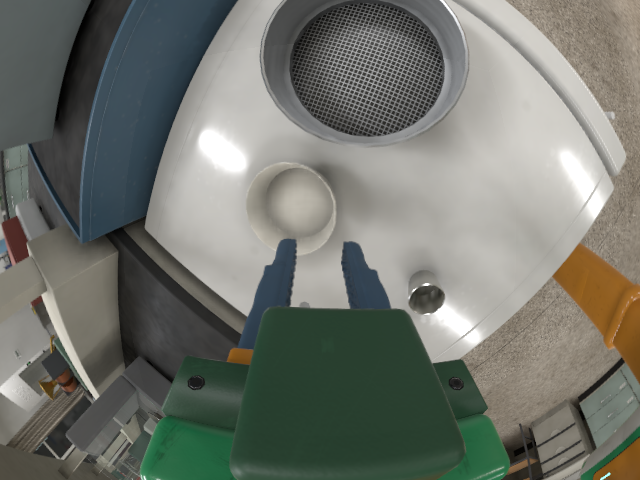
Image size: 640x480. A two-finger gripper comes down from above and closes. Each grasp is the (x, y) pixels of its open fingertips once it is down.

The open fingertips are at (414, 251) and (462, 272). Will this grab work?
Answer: No

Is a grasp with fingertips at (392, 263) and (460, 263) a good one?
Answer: No

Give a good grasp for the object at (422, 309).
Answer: [[398, 292], [449, 279]]

